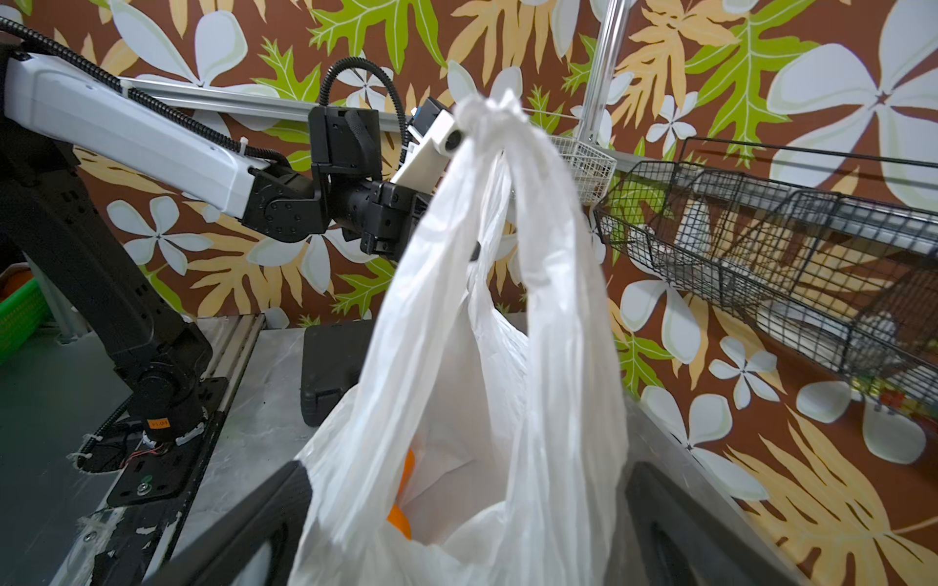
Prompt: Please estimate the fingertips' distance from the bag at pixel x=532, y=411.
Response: ~26 millimetres

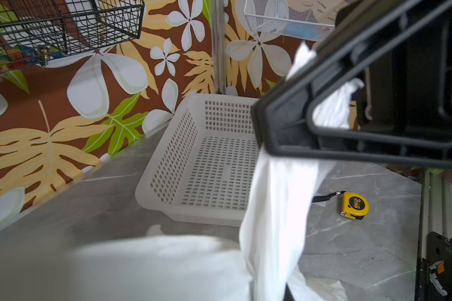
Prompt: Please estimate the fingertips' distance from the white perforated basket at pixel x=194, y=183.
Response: ~436 millimetres

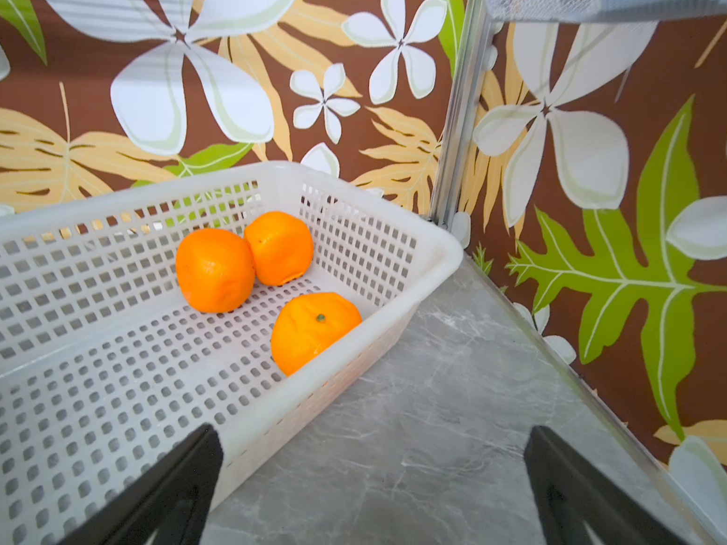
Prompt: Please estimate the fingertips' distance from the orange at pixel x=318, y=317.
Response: ~158 millimetres

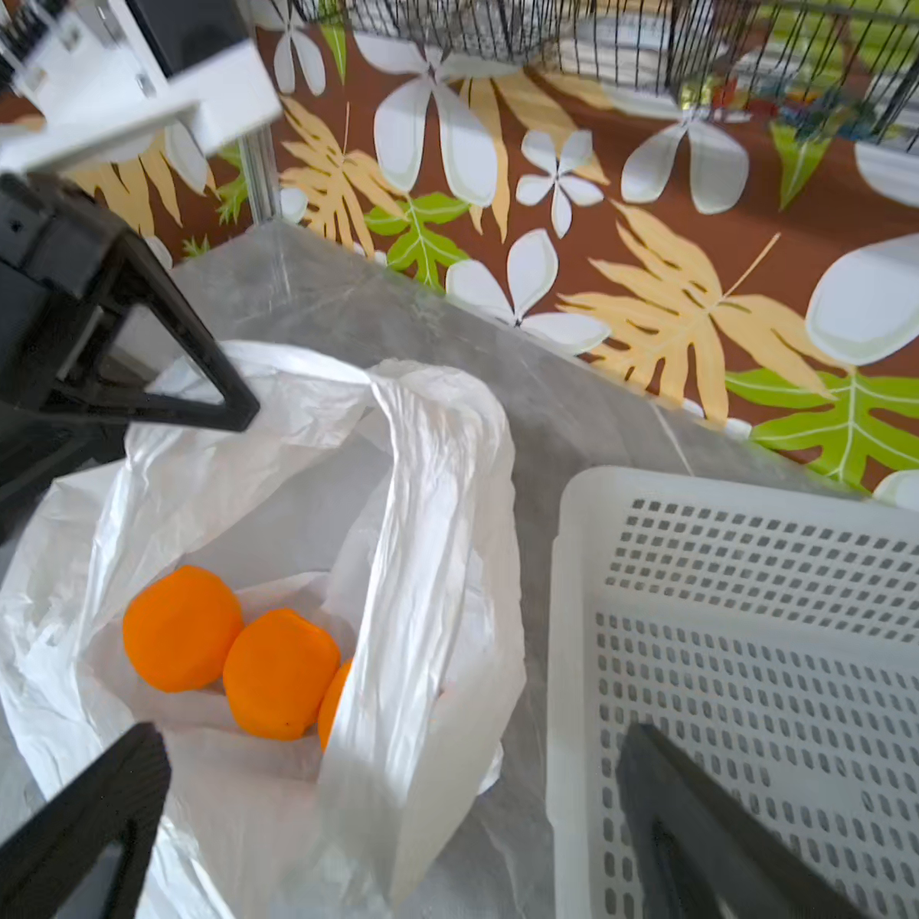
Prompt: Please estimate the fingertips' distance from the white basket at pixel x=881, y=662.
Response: ~442 millimetres

